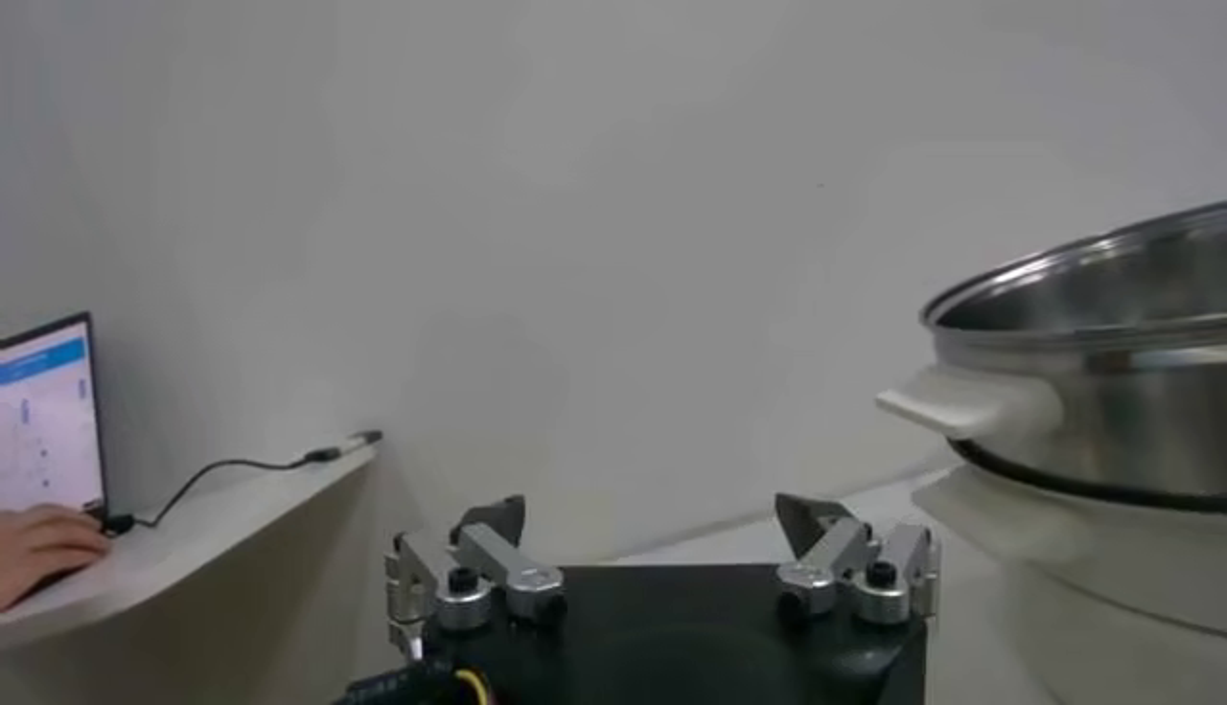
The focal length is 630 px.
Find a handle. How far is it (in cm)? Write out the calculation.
Location: (961, 403)
Endpoints: (881, 392), (1062, 417)
Size in pixels = sqrt((1062 - 881)^2 + (417 - 392)^2) = 183 px
True size: about 8.7 cm
Depth = focal length * true size / size in pixels = 630 * 8.7 / 183 = 30.0 cm
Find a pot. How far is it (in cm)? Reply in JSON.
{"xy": [1070, 389], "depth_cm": 24.6}
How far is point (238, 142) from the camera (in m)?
0.67
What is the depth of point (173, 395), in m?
0.73
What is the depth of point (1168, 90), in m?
0.60
